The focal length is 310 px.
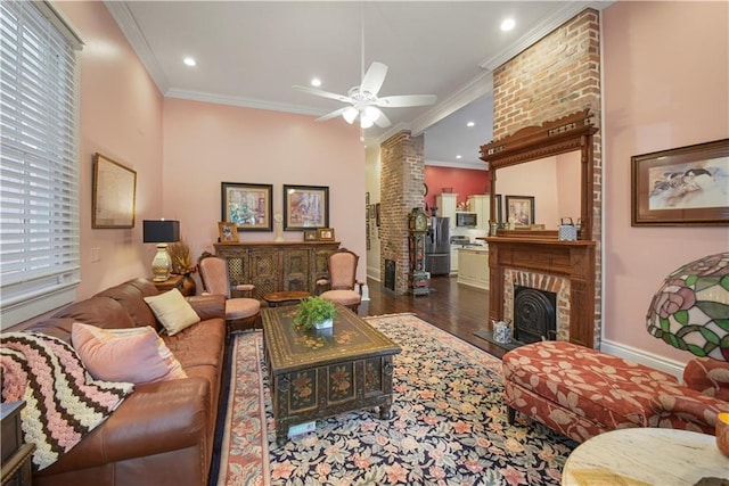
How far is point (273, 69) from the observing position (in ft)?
13.3

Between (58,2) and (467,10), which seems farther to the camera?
(467,10)

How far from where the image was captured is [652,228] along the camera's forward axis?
267 centimetres

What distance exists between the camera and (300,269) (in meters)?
4.86

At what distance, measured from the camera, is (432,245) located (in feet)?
27.5

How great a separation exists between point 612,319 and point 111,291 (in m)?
4.47

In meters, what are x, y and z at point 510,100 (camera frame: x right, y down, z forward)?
(1.83, -1.78, 3.82)

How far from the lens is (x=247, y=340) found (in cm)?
374

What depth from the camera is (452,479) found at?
5.44 feet

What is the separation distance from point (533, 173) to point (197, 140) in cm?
475

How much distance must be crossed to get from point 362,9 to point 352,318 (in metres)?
2.96

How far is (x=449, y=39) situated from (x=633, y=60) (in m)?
1.76

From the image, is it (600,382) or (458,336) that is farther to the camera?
(458,336)

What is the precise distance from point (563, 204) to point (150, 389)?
12.3 feet

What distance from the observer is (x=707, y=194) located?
7.66 ft

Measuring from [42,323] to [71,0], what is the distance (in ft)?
7.63

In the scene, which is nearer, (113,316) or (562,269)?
(113,316)

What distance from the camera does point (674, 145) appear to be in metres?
2.50

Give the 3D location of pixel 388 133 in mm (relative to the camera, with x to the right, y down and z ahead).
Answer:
(542, -2422, 6758)

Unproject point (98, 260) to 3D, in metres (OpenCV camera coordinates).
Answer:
(-2.33, 0.15, 2.67)

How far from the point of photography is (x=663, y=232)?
8.51 ft

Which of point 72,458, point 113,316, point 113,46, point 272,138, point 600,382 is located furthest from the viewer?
point 272,138

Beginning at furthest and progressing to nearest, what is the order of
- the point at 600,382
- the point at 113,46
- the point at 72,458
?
the point at 113,46 > the point at 600,382 > the point at 72,458
